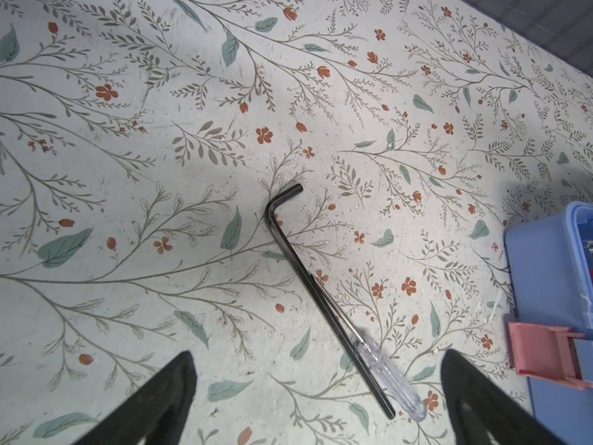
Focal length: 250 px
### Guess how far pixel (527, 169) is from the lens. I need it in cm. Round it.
~32 cm

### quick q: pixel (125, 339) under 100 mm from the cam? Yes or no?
no

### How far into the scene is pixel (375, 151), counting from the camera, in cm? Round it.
~27 cm

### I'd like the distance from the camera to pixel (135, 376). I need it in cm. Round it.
~18 cm

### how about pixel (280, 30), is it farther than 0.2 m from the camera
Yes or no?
yes

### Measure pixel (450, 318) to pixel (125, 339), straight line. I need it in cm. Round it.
~28 cm

